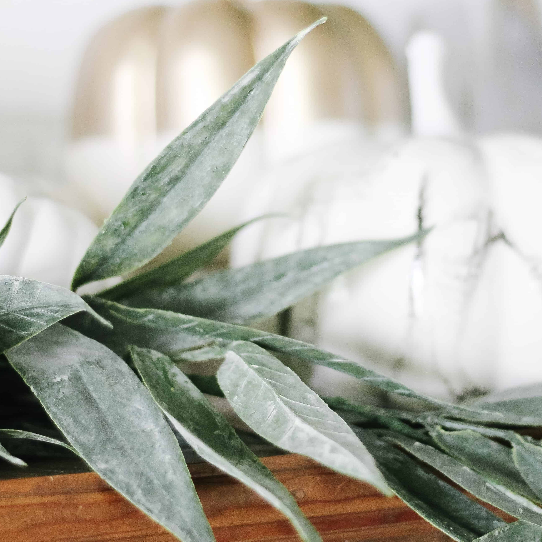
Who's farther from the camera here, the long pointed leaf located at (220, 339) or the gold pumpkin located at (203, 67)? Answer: I'd go with the gold pumpkin.
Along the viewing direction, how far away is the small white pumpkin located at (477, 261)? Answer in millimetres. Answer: 377 mm.
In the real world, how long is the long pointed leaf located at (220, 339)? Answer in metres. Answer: It comes to about 0.087 m.
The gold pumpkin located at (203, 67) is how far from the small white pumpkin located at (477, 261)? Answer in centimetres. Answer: It comes to 14.4 cm.
